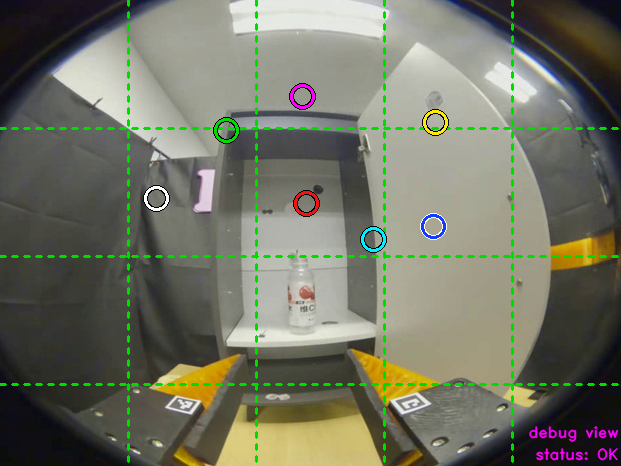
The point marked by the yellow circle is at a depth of 25.3 cm.
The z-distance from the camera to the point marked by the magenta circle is 217.4 cm.
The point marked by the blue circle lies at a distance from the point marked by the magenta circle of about 266.9 cm.
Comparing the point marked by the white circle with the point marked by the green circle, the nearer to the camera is the point marked by the green circle.
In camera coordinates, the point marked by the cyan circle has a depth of 53.3 cm.
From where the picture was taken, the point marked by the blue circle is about 29.8 cm away.
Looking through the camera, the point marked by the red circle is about 80.2 cm away.
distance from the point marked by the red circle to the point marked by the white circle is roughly 101.8 cm
